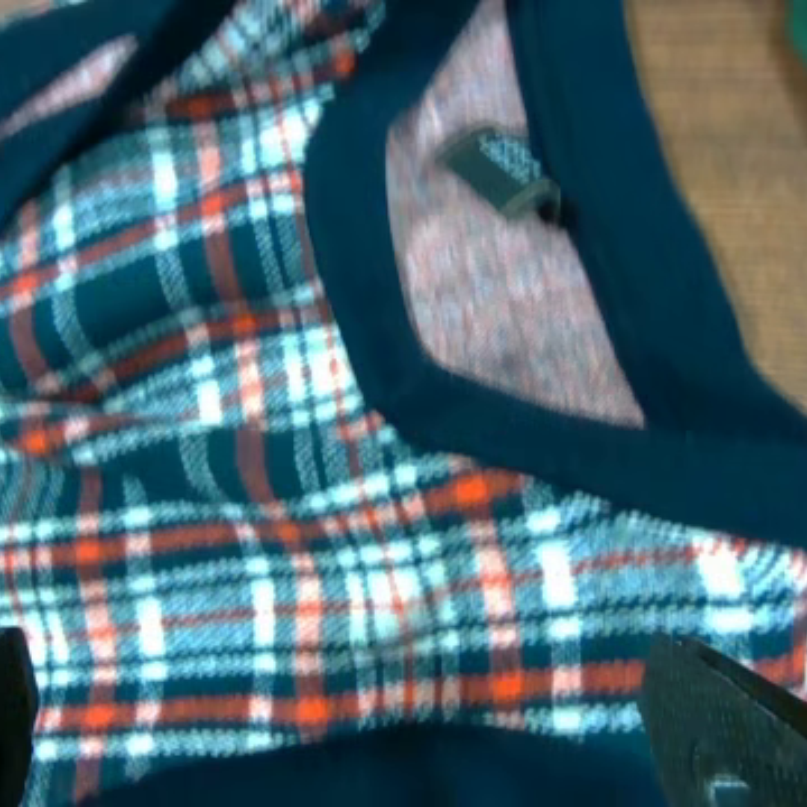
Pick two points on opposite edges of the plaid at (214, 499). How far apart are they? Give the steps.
Actual size ≈ 16.4 cm
Opposite edges: (168, 81), (243, 750)
Size in the image = sqrt((243 - 168)^2 + (750 - 81)^2) = 673 px
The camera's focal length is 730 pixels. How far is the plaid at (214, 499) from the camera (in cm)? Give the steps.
Depth = focal length * actual size / size in the image = 730 * 16.4 / 673 = 17.8 cm
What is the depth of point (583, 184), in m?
0.171
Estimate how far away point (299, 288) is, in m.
0.172
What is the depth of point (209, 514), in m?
0.166
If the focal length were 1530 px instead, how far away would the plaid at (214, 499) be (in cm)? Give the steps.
Depth = focal length * actual size / size in the image = 1530 * 16.4 / 673 = 37.3 cm
